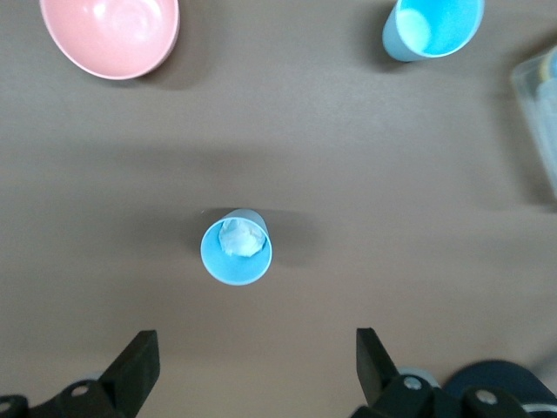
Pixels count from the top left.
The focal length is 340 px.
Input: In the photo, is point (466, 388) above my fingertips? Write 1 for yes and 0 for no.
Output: 0.
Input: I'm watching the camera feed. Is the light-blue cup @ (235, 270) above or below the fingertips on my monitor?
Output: Above.
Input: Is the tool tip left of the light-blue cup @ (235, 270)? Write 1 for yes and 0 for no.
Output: 0
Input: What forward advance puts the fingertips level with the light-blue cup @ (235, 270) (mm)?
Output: 230 millimeters.
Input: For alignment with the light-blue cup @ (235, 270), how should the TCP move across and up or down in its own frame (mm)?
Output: 40 millimeters to the left, 37 millimeters down.
